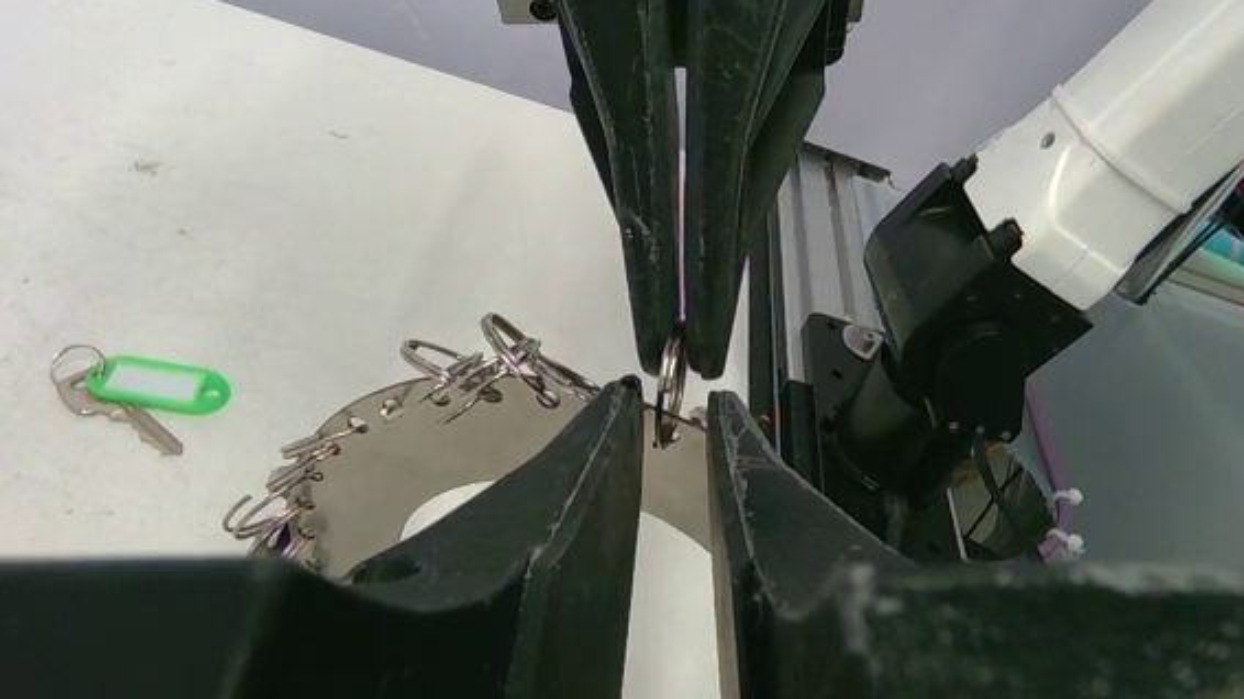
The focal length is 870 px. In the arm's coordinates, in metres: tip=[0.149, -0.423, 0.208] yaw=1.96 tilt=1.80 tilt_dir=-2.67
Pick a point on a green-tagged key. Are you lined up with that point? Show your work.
Green-tagged key: pixel (143, 390)
Going straight down, the gripper lands at: (669, 403)
Gap right in the picture: about -0.158 m
Gap up in the picture: about 0.130 m
Picture right, in the arm's axes = (cos(yaw), sin(yaw)) = (cos(1.96), sin(1.96)) = (-0.379, 0.925)
Picture up, in the arm's axes = (-sin(yaw), cos(yaw)) = (-0.925, -0.379)
Move = gap right * picture right + gap up * picture up = -0.158 * (-0.379, 0.925) + 0.130 * (-0.925, -0.379) = (-0.060, -0.195) m
New position = tip + move = (0.149, -0.423) + (-0.060, -0.195) = (0.089, -0.618) m
Distance to move = sqrt((-0.060)^2 + (-0.195)^2) = 0.204 m
Lined up (within 0.02 m)? 0.204 >= 0.02, so no
